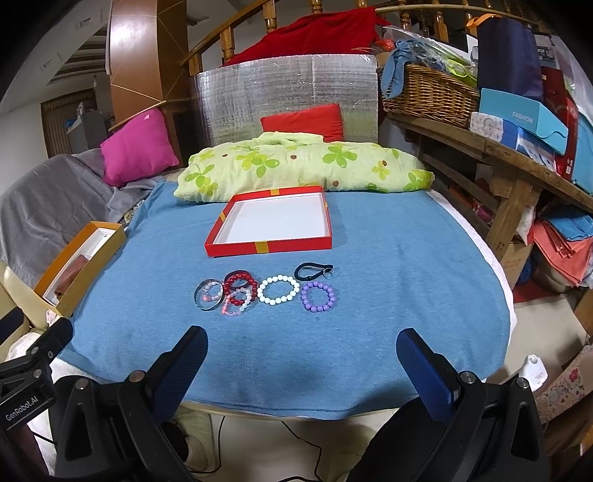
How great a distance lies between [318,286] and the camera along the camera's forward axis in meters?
0.38

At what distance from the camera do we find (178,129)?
943 millimetres

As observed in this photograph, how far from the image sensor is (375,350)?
11.41 inches

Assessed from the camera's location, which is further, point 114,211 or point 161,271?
point 114,211

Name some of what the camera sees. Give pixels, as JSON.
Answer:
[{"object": "dark red bead bracelet", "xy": [239, 284]}, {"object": "clear bangle", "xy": [208, 295]}, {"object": "purple bead bracelet", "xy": [318, 297]}, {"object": "white bead bracelet", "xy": [278, 290]}, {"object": "black hair tie", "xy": [313, 271]}]

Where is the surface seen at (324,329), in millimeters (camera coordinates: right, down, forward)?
(35, 99, 321)

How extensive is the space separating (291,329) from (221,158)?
24.51 inches

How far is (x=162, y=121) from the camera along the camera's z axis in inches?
31.62

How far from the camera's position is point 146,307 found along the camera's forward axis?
373 mm

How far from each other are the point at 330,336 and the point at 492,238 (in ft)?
2.17

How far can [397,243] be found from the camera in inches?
17.70

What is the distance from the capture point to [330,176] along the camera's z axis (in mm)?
617

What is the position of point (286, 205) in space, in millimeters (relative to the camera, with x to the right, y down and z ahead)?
(-38, -153, 608)

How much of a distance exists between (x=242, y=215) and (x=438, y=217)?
0.53 m

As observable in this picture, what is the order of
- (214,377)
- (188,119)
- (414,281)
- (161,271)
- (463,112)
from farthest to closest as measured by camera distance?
(188,119), (463,112), (161,271), (414,281), (214,377)

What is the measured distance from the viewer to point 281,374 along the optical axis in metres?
0.28

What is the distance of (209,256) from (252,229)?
123mm

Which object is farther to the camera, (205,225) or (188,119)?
(188,119)
